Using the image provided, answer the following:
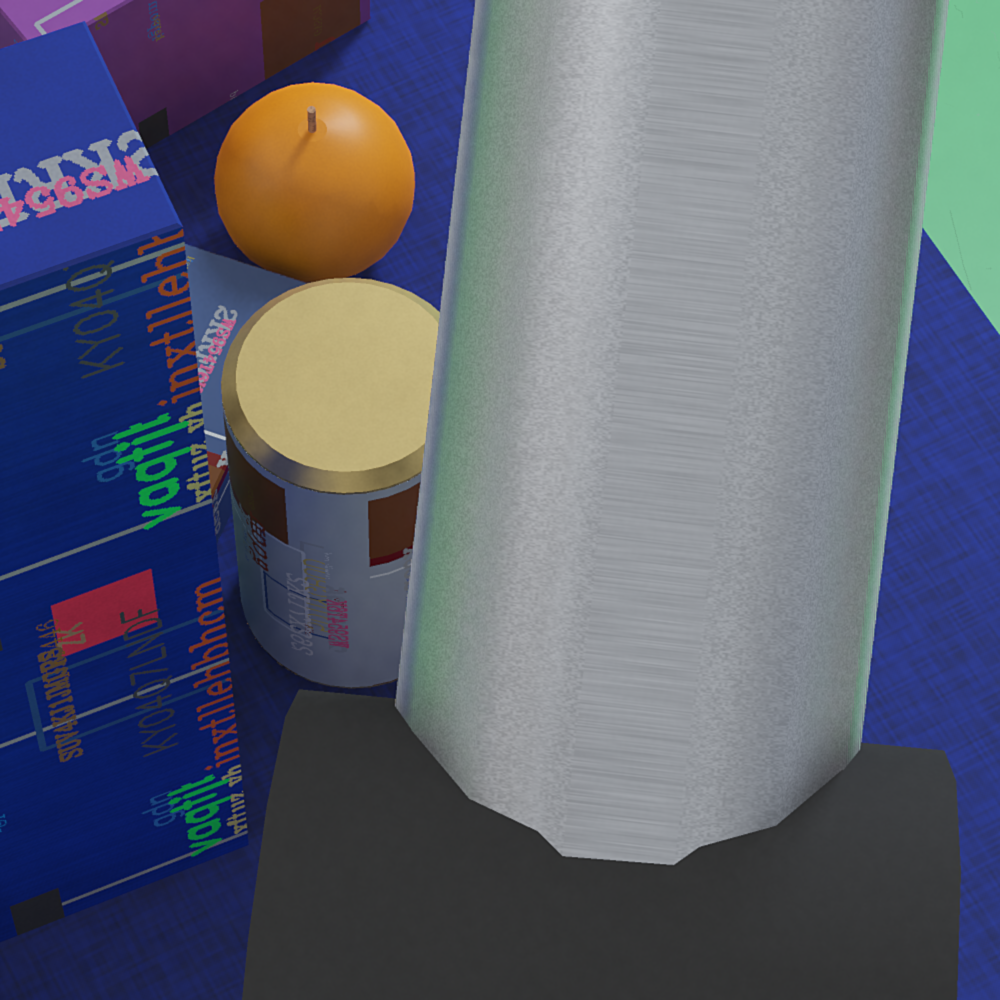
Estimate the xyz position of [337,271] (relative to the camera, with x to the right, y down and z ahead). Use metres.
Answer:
(-0.049, -0.069, 1.036)

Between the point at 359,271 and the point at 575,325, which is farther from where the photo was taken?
the point at 359,271

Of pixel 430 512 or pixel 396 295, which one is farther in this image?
pixel 396 295

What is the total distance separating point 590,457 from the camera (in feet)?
1.242

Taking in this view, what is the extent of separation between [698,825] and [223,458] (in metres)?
0.628

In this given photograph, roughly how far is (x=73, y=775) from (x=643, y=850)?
1.718 feet

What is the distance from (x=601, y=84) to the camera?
1.243ft

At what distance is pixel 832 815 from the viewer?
386mm

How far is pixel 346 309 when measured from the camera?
91.4cm

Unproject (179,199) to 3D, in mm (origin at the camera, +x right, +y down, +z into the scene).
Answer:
(-100, -94, 1077)

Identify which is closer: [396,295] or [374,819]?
[374,819]

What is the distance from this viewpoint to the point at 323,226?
1021mm

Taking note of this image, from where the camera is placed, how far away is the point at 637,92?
0.377m

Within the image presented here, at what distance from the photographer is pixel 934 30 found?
0.393m

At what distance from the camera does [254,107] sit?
1.037 meters

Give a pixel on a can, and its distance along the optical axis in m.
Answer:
[329,472], 0.890 m

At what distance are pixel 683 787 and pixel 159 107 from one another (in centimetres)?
72.1

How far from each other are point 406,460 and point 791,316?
51.6 centimetres
